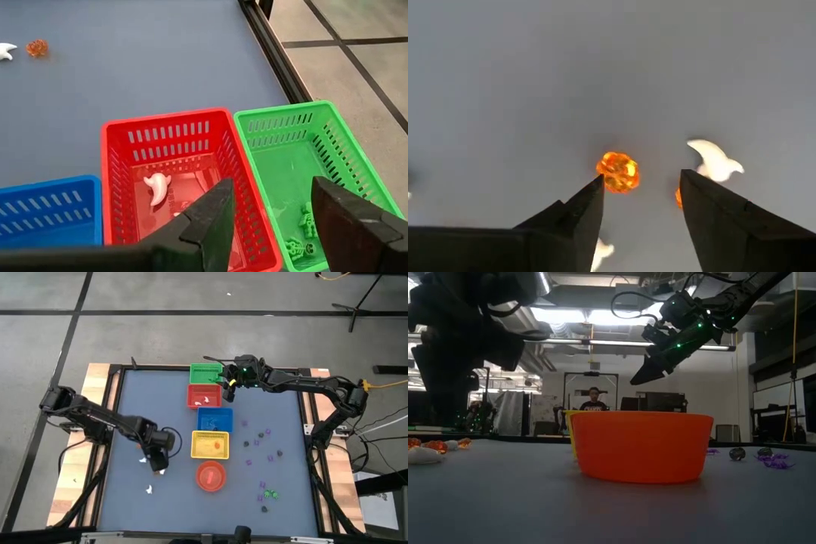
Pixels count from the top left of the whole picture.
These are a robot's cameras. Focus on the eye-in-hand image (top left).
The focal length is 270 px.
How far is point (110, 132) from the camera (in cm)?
22.8
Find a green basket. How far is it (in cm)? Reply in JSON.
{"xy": [314, 157], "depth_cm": 31.1}
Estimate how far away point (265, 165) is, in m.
0.295
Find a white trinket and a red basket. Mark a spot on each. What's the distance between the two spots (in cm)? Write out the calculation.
White trinket: at (154, 186), depth: about 25.0 cm
Red basket: at (181, 190), depth: about 26.4 cm
Difference in the image plane: about 2.2 cm
Depth difference = 26.4 - 25.0 = 1.4 cm
Total distance = sqrt(difference in the image plane^2 + depth difference^2) = sqrt(2.2^2 + 1.4^2) = 2.6 cm
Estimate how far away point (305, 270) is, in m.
0.187
